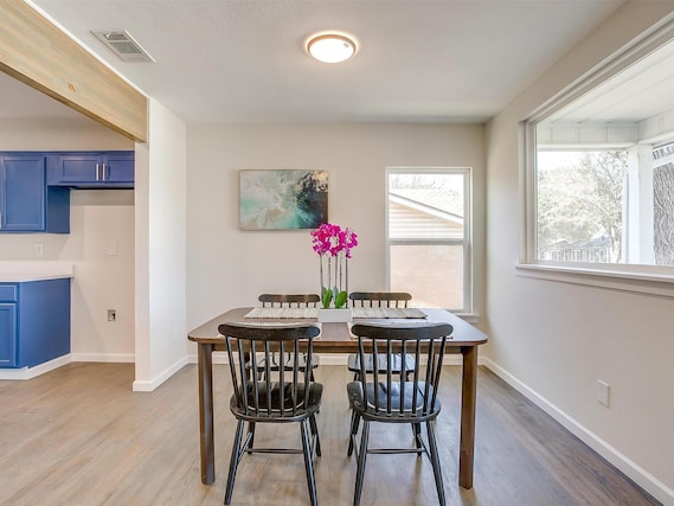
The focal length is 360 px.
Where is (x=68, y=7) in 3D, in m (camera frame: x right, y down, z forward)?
(-1.41, -1.29, 1.86)

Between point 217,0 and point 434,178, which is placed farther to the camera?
point 434,178

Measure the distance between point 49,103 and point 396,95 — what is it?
9.71ft

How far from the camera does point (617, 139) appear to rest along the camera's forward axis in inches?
86.3

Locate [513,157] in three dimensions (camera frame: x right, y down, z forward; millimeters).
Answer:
(1486, -808, 3045)

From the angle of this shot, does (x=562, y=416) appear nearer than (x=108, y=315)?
Yes

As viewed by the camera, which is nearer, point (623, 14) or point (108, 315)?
point (623, 14)

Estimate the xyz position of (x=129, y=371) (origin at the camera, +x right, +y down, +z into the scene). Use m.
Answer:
(-1.98, 1.13, 3.39)

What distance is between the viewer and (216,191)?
11.9 ft

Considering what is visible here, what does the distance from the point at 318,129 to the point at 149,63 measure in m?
1.62

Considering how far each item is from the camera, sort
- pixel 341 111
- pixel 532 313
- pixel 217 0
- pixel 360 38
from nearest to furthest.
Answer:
1. pixel 217 0
2. pixel 360 38
3. pixel 532 313
4. pixel 341 111

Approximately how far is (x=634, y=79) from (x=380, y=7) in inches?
57.7

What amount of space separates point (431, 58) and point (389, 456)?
2483 millimetres

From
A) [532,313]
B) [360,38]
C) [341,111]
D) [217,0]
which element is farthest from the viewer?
[341,111]

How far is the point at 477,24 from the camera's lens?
2020 mm

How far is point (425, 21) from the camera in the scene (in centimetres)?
200

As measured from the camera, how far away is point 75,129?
3.51 m

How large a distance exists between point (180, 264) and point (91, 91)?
1696 mm

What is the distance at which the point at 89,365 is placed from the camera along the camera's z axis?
3523mm

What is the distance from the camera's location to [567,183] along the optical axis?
8.41 feet

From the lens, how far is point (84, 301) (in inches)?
143

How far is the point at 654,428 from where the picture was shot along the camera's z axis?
1708 millimetres

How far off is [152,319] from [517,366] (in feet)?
10.1
